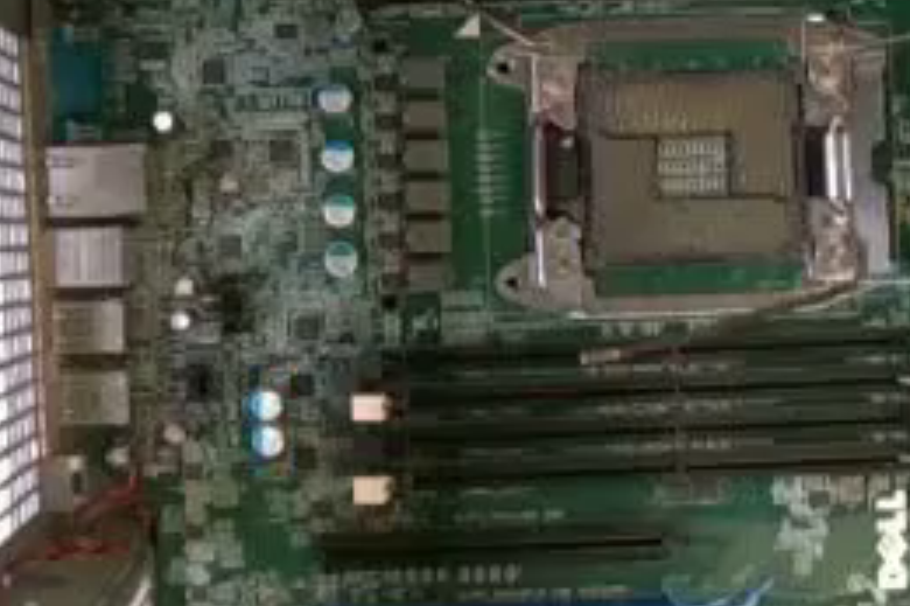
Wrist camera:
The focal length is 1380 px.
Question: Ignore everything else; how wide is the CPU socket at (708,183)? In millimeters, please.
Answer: 84

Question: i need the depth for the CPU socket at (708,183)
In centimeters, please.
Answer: 35.6

